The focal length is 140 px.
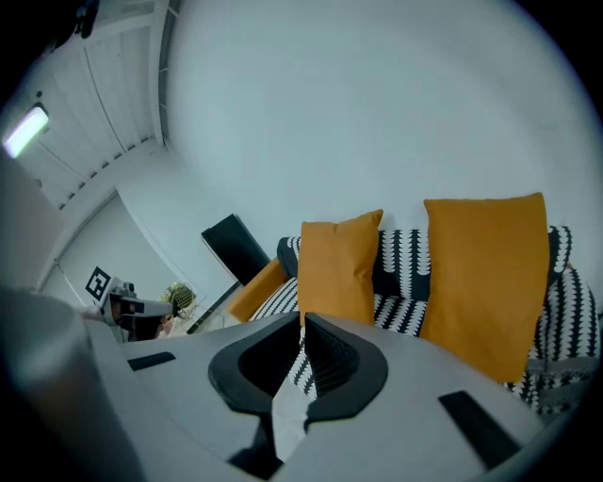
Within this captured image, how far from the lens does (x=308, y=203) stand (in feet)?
2.298

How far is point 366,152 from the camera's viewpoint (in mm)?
395

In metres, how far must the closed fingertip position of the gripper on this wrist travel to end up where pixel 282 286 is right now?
1.014

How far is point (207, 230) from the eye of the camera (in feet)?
4.064

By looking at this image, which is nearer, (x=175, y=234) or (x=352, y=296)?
(x=352, y=296)

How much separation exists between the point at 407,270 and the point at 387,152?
406 mm

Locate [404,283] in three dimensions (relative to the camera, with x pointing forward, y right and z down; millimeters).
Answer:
(472, 393, 169)

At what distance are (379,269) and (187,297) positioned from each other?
2.312m

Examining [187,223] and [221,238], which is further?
[187,223]

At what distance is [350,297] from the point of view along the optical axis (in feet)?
1.392

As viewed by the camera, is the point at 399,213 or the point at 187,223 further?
the point at 187,223

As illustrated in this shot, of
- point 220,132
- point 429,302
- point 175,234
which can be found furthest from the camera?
point 175,234

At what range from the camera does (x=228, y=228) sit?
136.4 centimetres

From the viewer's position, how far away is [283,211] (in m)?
0.861

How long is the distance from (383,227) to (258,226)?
991mm

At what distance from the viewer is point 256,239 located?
145.5 centimetres

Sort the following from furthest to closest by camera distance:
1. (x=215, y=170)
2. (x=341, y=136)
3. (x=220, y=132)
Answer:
(x=215, y=170) → (x=220, y=132) → (x=341, y=136)

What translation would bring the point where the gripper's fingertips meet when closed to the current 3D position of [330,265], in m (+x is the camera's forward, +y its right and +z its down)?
(0.383, 0.103, 0.034)

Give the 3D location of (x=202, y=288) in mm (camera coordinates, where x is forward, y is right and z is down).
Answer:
(1809, -1482, 720)

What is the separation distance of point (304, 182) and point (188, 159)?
1.776 meters

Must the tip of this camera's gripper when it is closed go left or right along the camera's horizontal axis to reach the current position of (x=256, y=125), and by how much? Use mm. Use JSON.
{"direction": "left", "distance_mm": 213}

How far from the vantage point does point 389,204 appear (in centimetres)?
45.4

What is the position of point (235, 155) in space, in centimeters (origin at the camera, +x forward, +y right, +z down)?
(81.1, -44.1, -55.2)

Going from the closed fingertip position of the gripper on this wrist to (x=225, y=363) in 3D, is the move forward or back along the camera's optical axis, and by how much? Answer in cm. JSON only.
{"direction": "back", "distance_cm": 6.3}

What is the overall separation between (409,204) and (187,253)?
7.901 ft

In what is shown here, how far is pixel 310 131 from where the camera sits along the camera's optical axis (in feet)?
1.491

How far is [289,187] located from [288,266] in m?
0.573
